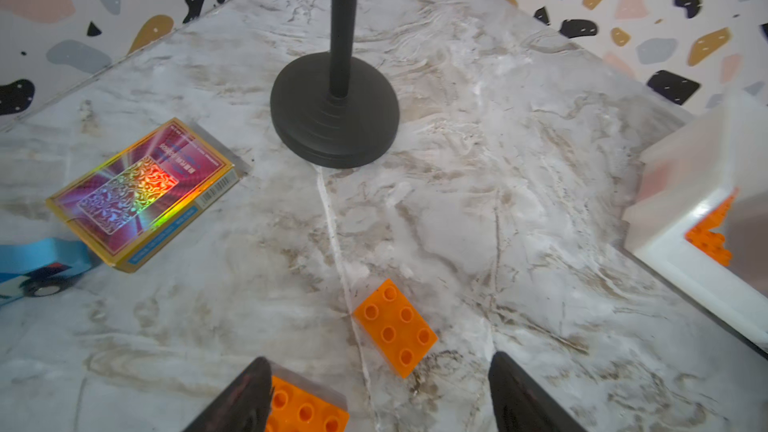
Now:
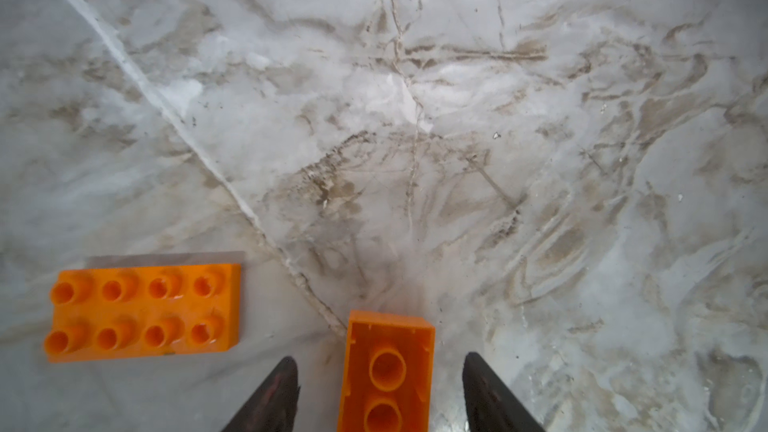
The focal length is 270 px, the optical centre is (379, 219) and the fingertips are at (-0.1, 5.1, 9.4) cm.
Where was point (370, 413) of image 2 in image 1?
out of view
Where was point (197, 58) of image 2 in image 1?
[373, 253]
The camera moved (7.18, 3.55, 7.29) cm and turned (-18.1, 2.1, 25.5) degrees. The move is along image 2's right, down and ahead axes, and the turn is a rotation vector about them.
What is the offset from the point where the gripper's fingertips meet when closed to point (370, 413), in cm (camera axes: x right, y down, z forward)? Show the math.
Same point in image 1: out of view, so can't triangulate
Depth ~ 9.5 cm
Right of the camera ~ -0.3 cm
Down from the camera ~ 6.4 cm
Offset = (right, down, depth) - fingertips = (-0.3, 6.4, 9.5) - (-0.1, 5.1, 9.4) = (-0.2, 1.3, 0.1) cm
Is that point where the fingertips would close? maybe
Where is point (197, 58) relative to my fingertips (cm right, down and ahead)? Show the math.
Same point in image 1: (373, 253)
Lens distortion: small
With the camera's turn undone = (373, 253) rotated by (18.1, -2.1, -25.5) degrees = (360, 171)
Disparity in x = 360 - 197 = 163 px
Pixels from centre = 360 - 379 = -19 px
Depth = (focal length * move right - pixels from centre * move ahead) / disparity = (270 * 7.18 - (-19) * 7.29) / 163 = (1938.6 - (-138.51)) / 163 = 2077.11 / 163 = 12.7 cm
Right of the camera ~ -8.5 cm
Down from the camera ~ -7.1 cm
Offset = (right, down, depth) - fingertips = (-8.5, -7.1, 12.7) - (-0.1, 5.1, 9.4) = (-8.4, -12.2, 3.3) cm
Is that point where the fingertips would close? no
